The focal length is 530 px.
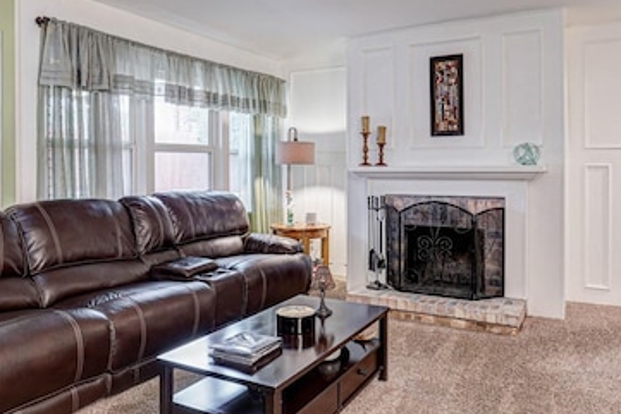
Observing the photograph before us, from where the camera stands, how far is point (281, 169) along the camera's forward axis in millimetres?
5637

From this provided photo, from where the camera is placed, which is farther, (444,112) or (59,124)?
(444,112)

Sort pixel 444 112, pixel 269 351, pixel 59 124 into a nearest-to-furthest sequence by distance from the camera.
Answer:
1. pixel 269 351
2. pixel 59 124
3. pixel 444 112

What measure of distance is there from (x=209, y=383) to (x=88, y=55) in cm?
251

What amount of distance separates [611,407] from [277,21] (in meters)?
3.37

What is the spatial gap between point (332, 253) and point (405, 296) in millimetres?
1480

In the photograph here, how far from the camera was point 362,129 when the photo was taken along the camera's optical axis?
4.60m

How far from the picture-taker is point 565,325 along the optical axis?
380 cm

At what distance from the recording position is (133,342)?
2571mm

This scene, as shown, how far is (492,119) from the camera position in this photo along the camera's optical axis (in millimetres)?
4116

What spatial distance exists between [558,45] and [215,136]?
3037 mm

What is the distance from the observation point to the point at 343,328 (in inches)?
98.0

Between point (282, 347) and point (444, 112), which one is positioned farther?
point (444, 112)

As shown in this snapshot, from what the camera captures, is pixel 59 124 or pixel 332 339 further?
pixel 59 124

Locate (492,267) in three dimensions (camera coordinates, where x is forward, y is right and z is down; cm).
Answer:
(413, 140, 45)

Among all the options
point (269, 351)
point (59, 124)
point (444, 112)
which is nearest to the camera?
point (269, 351)

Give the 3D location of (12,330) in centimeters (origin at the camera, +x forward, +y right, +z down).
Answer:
(217, -119, 49)

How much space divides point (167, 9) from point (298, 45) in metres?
1.44

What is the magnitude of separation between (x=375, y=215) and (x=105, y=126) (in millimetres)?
2284

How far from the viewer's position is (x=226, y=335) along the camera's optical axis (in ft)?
7.58

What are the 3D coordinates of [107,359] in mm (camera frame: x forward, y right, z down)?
(2468, -917, 684)

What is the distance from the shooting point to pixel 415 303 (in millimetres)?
3963

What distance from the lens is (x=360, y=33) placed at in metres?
4.51
